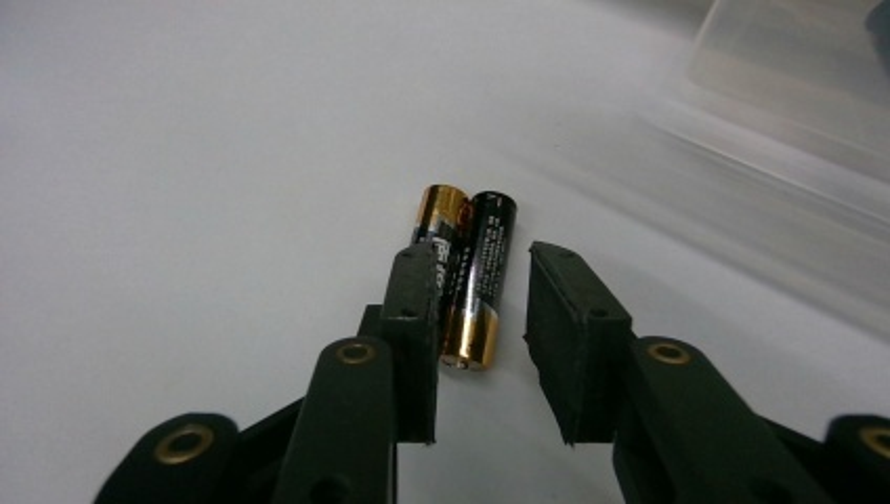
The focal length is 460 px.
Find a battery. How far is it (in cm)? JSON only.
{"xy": [471, 320], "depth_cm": 11.8}
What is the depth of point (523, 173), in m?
0.148
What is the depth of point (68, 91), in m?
0.183
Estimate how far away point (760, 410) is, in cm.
11.2
